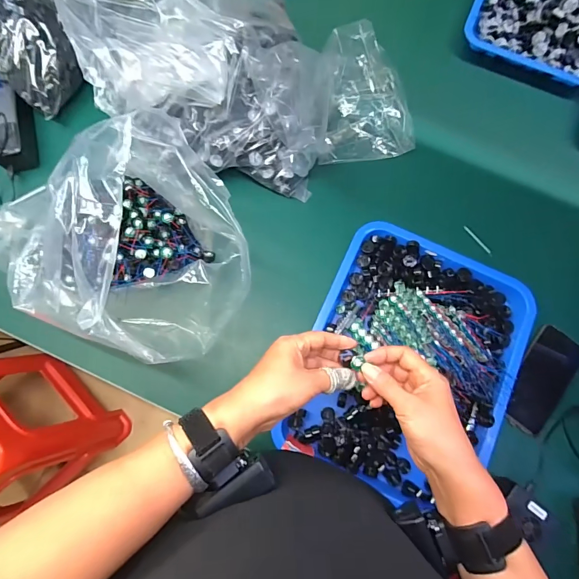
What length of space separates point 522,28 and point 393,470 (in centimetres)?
79.1

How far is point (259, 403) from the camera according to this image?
319 mm

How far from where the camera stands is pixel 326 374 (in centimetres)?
36.0

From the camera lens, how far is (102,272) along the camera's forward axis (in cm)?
40.4

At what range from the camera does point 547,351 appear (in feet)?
1.897

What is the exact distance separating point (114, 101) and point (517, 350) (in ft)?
2.167

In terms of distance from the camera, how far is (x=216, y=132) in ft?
1.783

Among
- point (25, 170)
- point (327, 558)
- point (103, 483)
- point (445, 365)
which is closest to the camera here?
point (327, 558)

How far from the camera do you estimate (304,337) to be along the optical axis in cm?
37.0

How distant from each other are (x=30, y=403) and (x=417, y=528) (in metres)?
1.398

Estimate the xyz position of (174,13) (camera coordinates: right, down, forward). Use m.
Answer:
(-0.167, -0.401, 0.533)

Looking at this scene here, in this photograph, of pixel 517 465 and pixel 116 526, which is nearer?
pixel 116 526

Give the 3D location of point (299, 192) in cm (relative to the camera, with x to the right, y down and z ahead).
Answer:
(1.7, -16.3, 62.0)

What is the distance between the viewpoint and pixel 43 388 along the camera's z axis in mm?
1307

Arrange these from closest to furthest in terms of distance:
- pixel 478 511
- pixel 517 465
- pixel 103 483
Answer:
pixel 103 483
pixel 478 511
pixel 517 465

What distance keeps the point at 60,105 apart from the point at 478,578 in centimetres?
83.9

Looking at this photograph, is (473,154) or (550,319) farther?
(473,154)

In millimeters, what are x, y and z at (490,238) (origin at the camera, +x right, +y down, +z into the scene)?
(372, -94, 678)

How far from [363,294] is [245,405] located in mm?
317

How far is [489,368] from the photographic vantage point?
52.5cm

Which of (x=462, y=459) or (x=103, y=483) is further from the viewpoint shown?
(x=462, y=459)

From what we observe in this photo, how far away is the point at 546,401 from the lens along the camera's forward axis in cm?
57.0

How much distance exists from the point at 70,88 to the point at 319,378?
643mm
